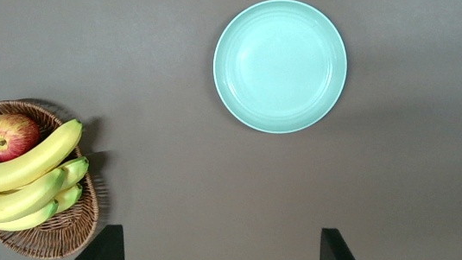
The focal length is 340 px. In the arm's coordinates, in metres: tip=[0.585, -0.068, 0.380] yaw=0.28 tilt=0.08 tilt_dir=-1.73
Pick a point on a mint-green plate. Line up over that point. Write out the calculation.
Mint-green plate: pixel (280, 55)
Where the gripper would land: (245, 122)
Gap right in the image ~ 0.056 m
Gap up in the image ~ 0.100 m
Image right, in the arm's axes = (cos(yaw), sin(yaw)) = (cos(0.28), sin(0.28)) = (0.961, 0.276)
Image up, in the arm's axes = (-sin(yaw), cos(yaw)) = (-0.276, 0.961)
Move = gap right * image right + gap up * image up = 0.056 * (0.961, 0.276) + 0.100 * (-0.276, 0.961) = (0.026, 0.112) m
Target = tip + move = (0.585, -0.068) + (0.026, 0.112) = (0.611, 0.044) m
Length of the move = sqrt(0.026**2 + 0.112**2) = 0.115 m
Lined up before moving (within 0.02 m)? 0.115 >= 0.02, so no
